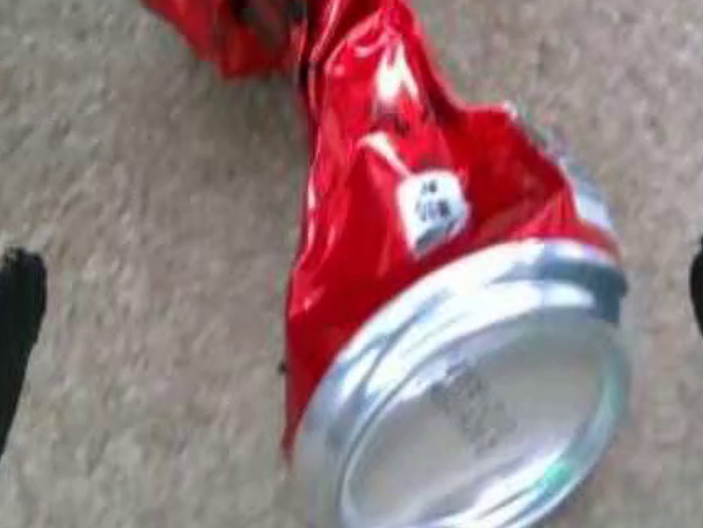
Looking at the spot at pixel (643,469) and the crushed can at (356,187), the one further back is the spot at pixel (643,469).
Looking at the spot at pixel (557,318) and the spot at pixel (87,13), the one further back is the spot at pixel (87,13).
Looking at the spot at pixel (53,496) and the spot at pixel (361,68), the one further back is the spot at pixel (53,496).
Looking at the spot at pixel (99,391) and the spot at pixel (528,489), the one further back is the spot at pixel (99,391).
The estimated distance from the crushed can at (356,187) to the spot at pixel (99,391) is 7cm.
